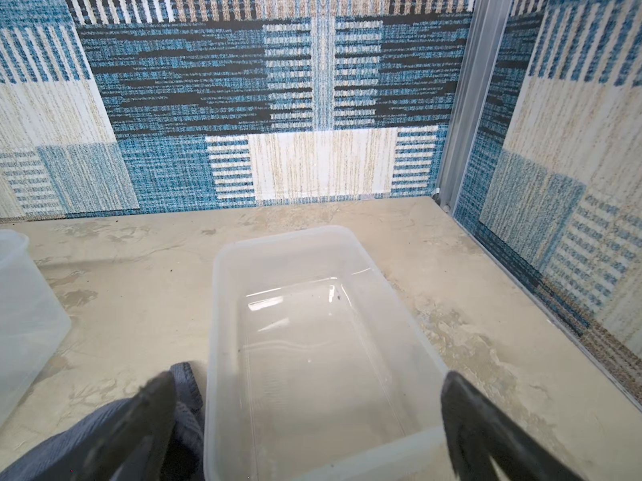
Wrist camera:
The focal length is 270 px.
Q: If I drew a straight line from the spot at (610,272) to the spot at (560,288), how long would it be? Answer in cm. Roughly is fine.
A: 6 centimetres.
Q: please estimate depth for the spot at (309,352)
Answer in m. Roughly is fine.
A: 0.26 metres.
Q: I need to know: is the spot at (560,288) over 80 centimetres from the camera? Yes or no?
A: No.
